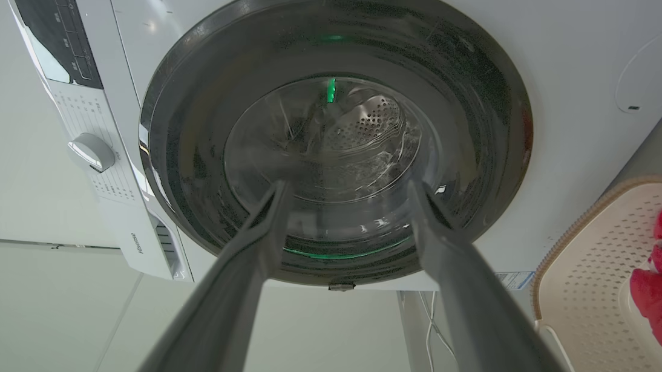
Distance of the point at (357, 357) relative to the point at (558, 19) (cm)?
~142.9cm
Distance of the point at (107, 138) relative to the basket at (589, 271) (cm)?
~74.4cm
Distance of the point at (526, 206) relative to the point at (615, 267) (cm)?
~15.7cm
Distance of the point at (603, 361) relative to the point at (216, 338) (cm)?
~61.2cm
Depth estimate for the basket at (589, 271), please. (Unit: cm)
~44.8cm
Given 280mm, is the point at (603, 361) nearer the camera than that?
no
